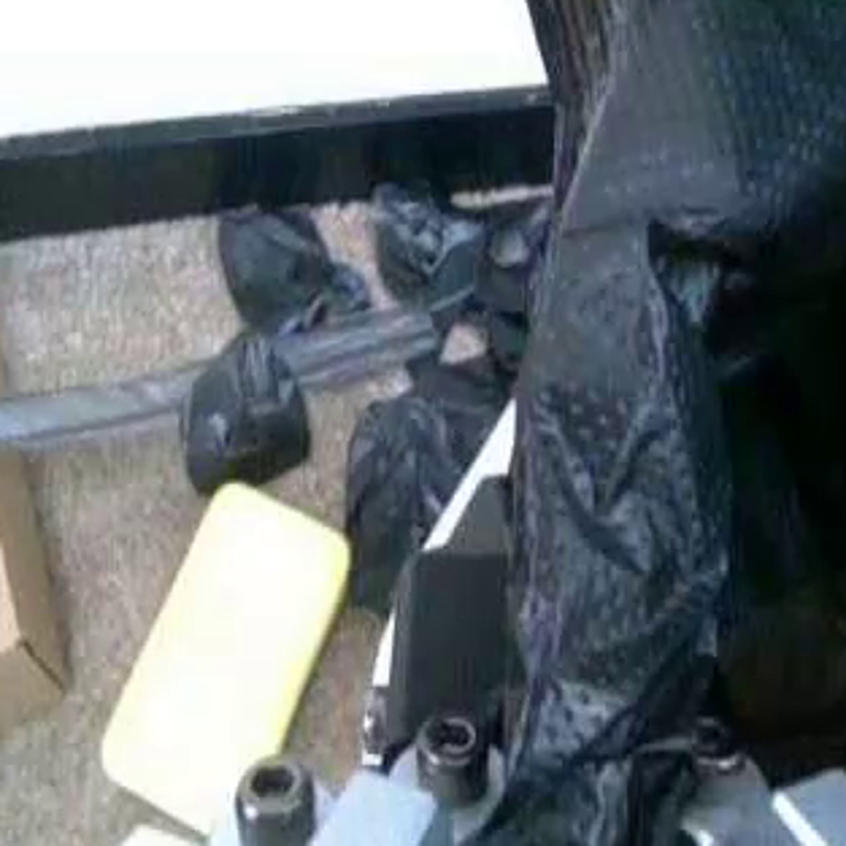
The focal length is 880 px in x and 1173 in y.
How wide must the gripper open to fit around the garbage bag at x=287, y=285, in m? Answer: Around 0.055 meters across.
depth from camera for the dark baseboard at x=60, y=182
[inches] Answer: It's 17.7 inches away.
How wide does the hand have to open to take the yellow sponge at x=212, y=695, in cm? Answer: My estimate is 6.8 centimeters.
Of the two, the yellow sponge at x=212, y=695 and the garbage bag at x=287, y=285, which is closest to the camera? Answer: It's the yellow sponge.
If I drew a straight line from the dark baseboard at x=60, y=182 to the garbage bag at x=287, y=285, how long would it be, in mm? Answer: I get 121 millimeters.
